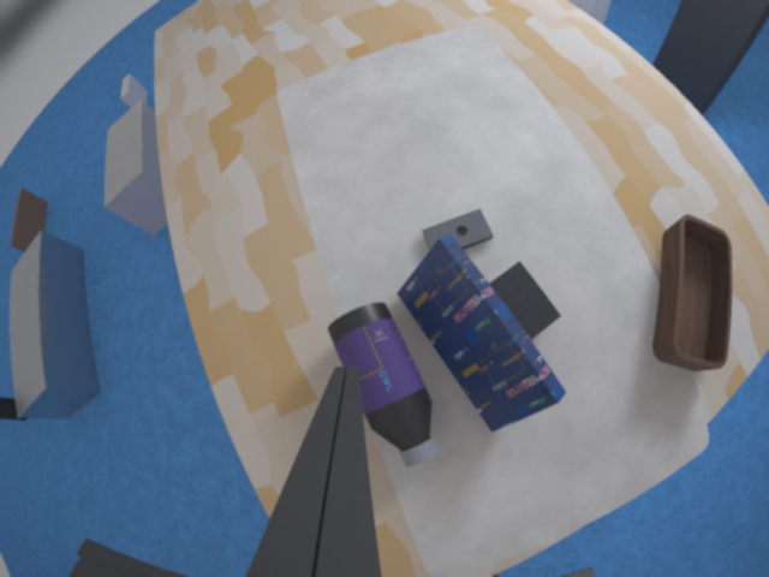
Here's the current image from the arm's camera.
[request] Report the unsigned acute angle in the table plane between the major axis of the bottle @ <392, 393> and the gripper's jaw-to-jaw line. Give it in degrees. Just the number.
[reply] 66
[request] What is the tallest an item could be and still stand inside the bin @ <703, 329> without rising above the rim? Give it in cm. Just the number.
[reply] 3.2
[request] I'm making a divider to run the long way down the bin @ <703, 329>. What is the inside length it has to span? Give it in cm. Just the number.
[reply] 13.4
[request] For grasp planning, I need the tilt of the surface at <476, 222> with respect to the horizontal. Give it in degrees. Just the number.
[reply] 0
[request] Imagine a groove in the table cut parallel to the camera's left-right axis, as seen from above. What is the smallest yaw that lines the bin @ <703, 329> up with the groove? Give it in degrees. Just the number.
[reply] 71
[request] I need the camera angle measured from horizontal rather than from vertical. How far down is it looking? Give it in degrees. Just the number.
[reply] 72
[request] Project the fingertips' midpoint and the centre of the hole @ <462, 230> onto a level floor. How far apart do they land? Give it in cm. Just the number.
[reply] 14.3
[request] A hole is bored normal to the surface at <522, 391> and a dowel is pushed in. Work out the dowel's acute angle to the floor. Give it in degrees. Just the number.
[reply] 40
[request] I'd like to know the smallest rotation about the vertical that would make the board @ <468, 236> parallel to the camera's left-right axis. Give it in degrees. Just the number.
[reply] 19
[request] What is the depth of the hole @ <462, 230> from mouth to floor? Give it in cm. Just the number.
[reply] 0.6
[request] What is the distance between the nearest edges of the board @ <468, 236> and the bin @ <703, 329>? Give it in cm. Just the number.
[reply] 18.3
